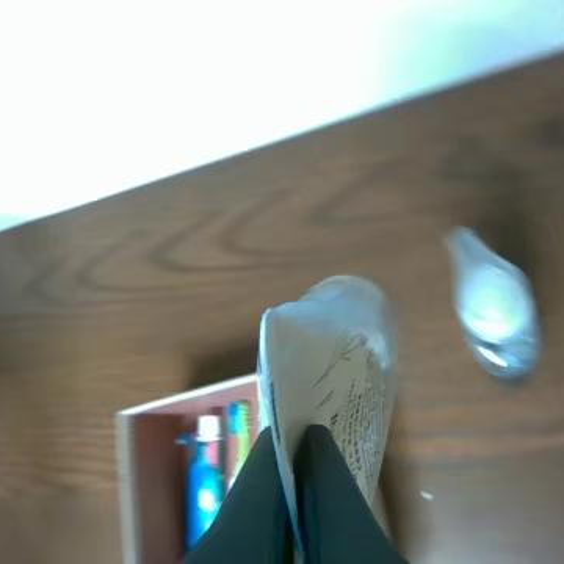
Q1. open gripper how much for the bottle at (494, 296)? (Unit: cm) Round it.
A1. I'd estimate 4 centimetres.

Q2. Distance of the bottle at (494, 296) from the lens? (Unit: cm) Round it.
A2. Somewhere near 28 centimetres.

